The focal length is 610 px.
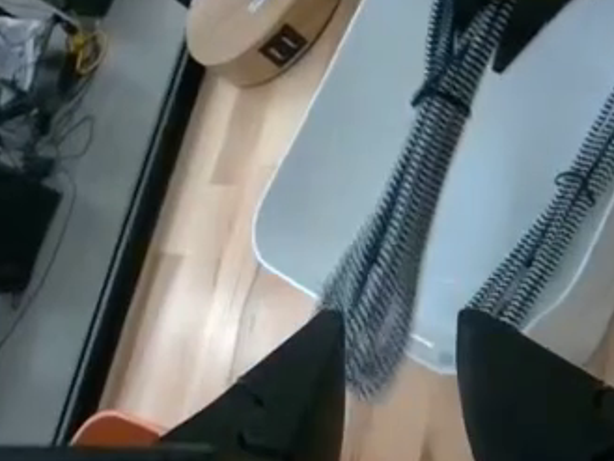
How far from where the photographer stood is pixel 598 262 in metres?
0.198

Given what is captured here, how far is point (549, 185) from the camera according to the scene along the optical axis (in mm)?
263

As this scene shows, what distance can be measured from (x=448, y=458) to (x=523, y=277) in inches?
3.41

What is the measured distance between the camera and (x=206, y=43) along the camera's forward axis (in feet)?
1.496

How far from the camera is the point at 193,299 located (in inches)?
16.54

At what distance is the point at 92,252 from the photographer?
2386mm

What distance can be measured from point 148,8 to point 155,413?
106.61 inches

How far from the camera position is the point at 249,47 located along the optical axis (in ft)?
1.362

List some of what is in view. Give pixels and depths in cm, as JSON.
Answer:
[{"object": "tray", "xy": [299, 223], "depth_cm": 28.5}]

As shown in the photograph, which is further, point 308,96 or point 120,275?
point 120,275

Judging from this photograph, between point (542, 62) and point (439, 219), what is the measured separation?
9.1cm

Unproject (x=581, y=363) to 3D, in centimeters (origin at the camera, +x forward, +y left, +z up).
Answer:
(23.4, -10.9, -5.3)

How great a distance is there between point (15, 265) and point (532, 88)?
2663mm

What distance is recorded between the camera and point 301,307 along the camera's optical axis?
349 millimetres

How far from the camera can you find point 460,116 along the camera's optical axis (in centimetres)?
17.0

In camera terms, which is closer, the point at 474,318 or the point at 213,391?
the point at 474,318

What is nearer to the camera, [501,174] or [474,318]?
[474,318]

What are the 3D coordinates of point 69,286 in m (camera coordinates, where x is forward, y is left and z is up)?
(2.421, 0.923, -0.219)
